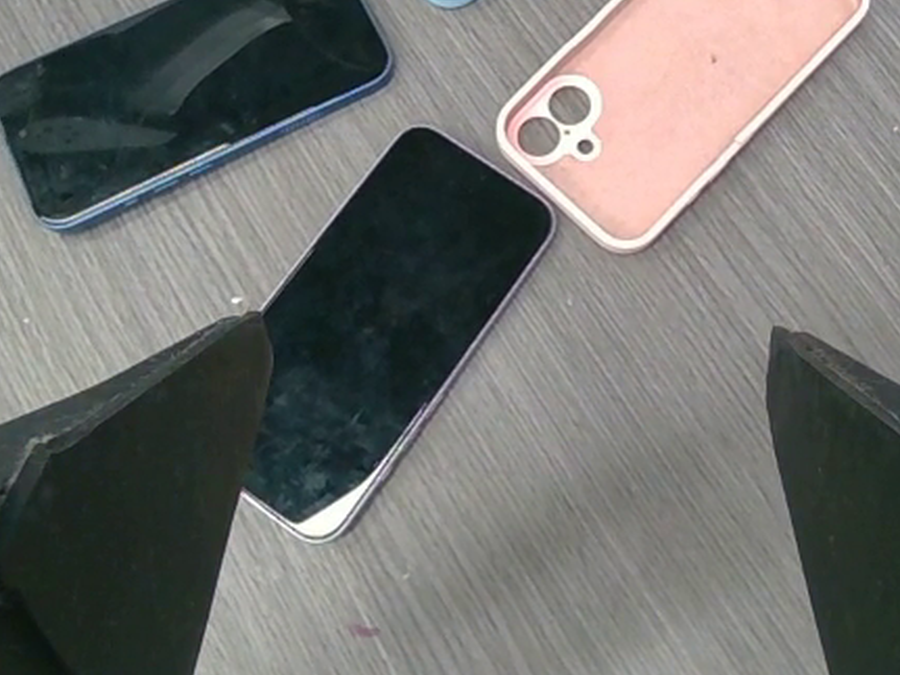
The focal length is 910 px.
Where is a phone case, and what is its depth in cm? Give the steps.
Location: (675, 74)
Edge pixels: (612, 0), (752, 134)
Apparent size = √((752 - 612)² + (134 - 0)²) = 194 px
Actual size ≈ 7.7 cm
Depth = focal length × actual size / apparent size = 910 × 7.7 / 194 = 36.1 cm
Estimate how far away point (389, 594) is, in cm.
30.8
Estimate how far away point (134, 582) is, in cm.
10.3
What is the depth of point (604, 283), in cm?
33.6
